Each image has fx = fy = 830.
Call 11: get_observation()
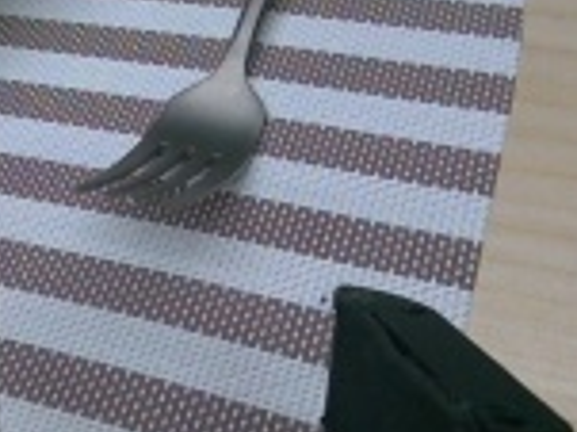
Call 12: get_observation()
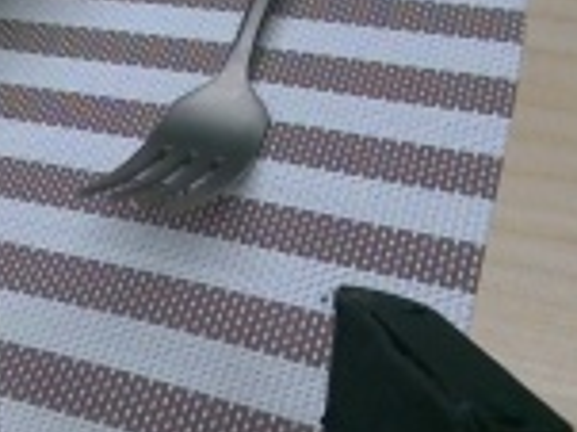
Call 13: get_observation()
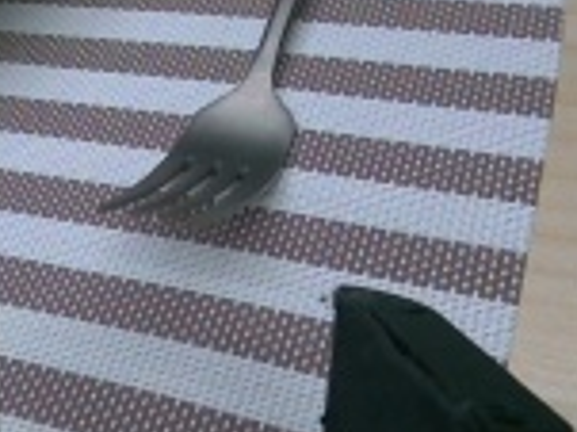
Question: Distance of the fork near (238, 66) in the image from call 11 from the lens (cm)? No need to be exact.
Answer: Approximately 20 cm

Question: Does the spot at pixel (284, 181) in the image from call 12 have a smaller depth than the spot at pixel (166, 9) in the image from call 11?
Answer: Yes

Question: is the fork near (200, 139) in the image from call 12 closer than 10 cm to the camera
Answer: No

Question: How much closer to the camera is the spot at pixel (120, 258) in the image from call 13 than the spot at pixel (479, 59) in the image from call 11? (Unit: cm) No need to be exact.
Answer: 3 cm

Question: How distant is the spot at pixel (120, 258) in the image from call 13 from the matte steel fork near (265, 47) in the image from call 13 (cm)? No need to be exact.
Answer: Approximately 6 cm

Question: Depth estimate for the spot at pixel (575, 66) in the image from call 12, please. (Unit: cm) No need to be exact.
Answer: Approximately 20 cm

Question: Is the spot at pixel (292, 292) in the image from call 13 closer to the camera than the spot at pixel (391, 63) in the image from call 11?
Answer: Yes

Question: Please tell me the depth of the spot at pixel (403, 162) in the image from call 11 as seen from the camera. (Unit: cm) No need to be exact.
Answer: Approximately 18 cm

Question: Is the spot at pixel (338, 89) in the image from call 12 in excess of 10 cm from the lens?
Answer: Yes

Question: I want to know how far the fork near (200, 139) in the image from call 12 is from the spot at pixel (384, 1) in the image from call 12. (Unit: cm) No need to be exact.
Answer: Approximately 6 cm

